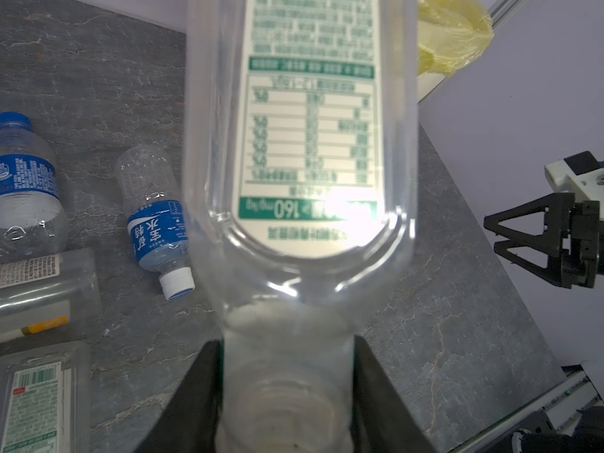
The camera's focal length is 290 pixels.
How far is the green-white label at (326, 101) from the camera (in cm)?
6.6
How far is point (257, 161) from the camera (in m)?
0.060
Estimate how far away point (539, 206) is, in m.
0.329
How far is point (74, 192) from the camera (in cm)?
32.8
